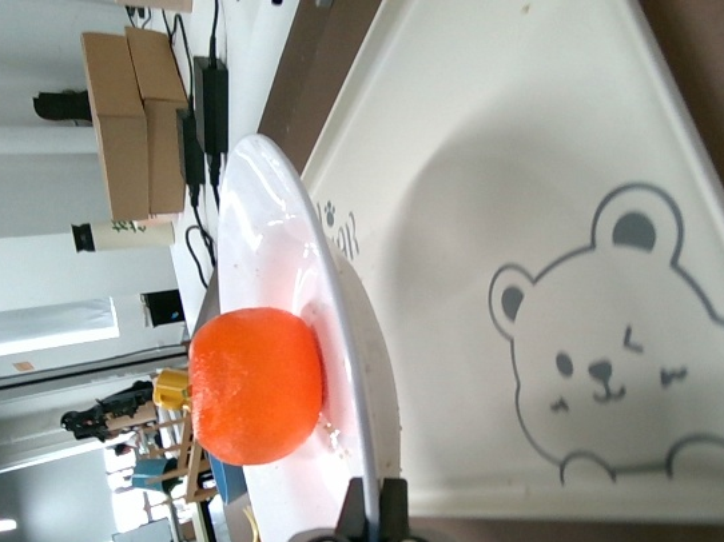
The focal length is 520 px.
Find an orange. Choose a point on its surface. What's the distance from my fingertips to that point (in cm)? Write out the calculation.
Where the fingertips would meet: at (382, 510), depth ≈ 16.4 cm
Orange: at (257, 377), depth ≈ 22.4 cm
Ahead = object depth - fingertip depth = 22.4 - 16.4 = 6.0 cm
Right of the fingertips ≈ -5.8 cm
Down from the fingertips ≈ -3.6 cm
Total distance = √(ahead² + right² + down²) = √(6.0² + (-5.8)² + (-3.6)²) = 9.1 cm
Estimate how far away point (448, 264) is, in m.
0.272
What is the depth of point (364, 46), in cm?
28.9
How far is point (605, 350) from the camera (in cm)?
19.5
